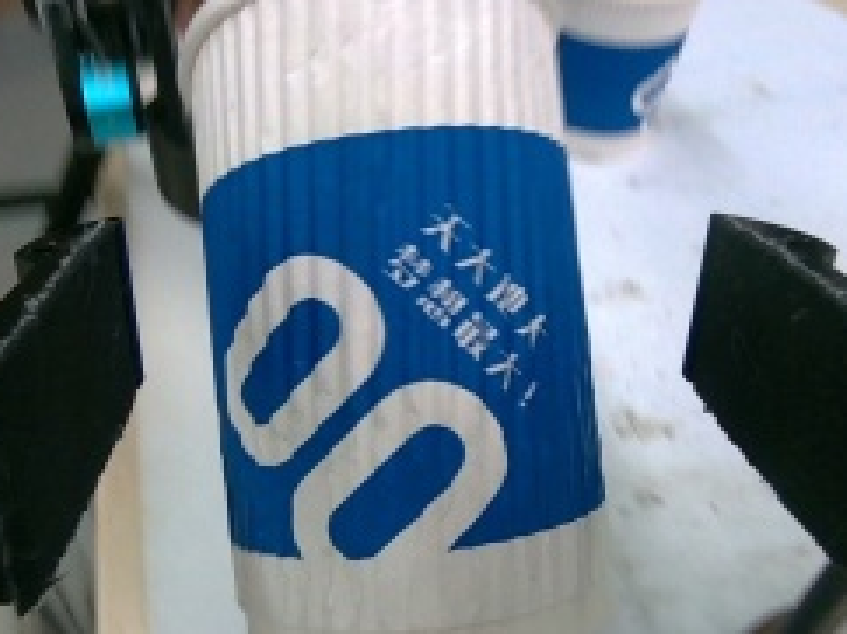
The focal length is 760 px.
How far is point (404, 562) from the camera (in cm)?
9.7
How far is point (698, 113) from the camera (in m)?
0.440
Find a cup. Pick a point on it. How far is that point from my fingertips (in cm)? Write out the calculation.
Where the fingertips would meet: pixel (413, 348), depth ≈ 11.2 cm
Cup: pixel (372, 75), depth ≈ 10.2 cm
Ahead = object depth − fingertip depth = 10.2 − 11.2 = -1.0 cm
Right of the fingertips ≈ -0.6 cm
Down from the fingertips ≈ -3.7 cm
Straight-line distance = √(ahead² + right² + down²) = √((-1.0)² + (-0.6)² + (-3.7)²) = 3.9 cm
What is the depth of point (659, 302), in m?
0.321
